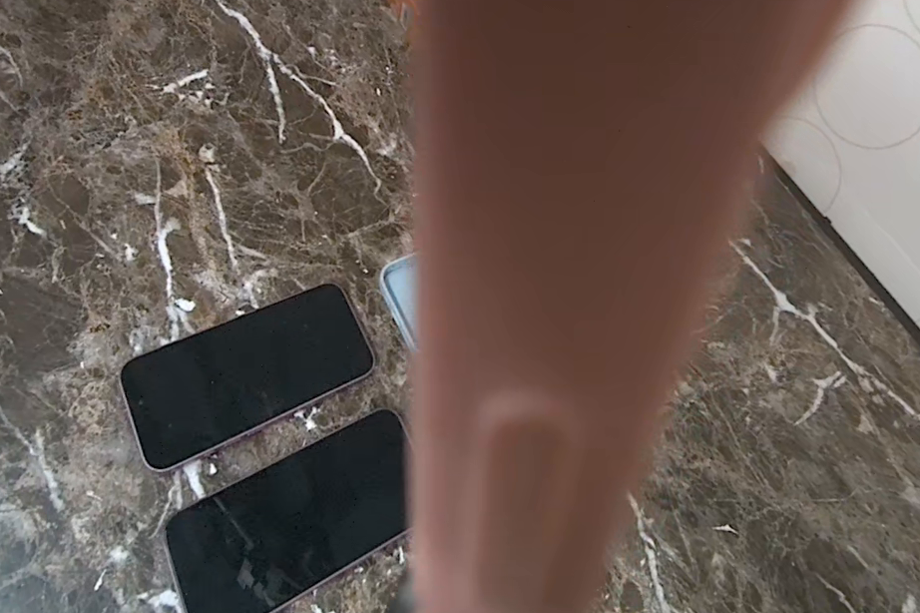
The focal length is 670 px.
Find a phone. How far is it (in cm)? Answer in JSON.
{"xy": [215, 384], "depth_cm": 42.1}
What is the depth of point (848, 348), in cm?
56.0
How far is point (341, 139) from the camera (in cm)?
54.9
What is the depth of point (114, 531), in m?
0.373
